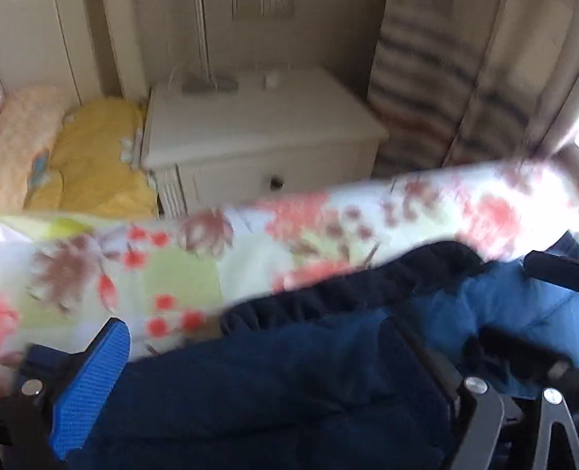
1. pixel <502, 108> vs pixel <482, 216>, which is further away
Pixel <502, 108> is deeper.
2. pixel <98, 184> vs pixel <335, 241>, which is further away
Pixel <98, 184> is deeper.
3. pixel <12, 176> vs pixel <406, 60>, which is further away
Pixel <406, 60> is deeper.
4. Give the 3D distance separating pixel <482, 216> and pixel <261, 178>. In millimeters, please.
Best guess: 448 mm.
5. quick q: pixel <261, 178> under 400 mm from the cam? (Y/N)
N
